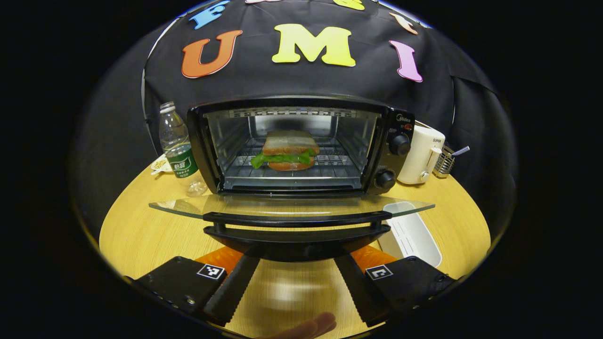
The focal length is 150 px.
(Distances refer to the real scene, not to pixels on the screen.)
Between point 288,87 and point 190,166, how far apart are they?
0.459 metres

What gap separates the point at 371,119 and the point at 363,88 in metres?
0.429

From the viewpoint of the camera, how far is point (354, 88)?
47.4 centimetres

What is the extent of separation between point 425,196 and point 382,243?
0.686 ft

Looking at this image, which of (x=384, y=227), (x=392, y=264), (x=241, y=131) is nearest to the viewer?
(x=392, y=264)

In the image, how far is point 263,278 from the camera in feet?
0.472

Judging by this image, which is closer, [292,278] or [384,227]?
[384,227]

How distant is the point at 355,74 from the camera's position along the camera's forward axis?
1.436 ft

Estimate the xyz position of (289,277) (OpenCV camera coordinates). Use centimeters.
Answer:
(-1.3, 15.2, 14.8)

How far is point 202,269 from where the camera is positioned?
0.191 feet

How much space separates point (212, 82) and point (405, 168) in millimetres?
736

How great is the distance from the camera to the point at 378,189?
9.49 inches

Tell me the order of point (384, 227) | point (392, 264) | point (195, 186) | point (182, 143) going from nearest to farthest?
point (392, 264), point (384, 227), point (182, 143), point (195, 186)

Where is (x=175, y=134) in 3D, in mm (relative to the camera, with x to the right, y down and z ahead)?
(-217, -76, 186)

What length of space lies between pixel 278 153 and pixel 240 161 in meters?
0.092

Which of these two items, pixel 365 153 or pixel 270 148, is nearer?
pixel 365 153

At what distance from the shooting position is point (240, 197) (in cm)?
25.4

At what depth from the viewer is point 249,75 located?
17.22 inches

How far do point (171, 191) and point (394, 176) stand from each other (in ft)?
1.568

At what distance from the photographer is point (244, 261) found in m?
0.086

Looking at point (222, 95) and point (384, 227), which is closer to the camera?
point (384, 227)

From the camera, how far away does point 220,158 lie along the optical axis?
22.9 cm

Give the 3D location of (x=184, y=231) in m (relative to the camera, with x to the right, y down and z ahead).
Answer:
(-0.203, 0.117, 0.188)
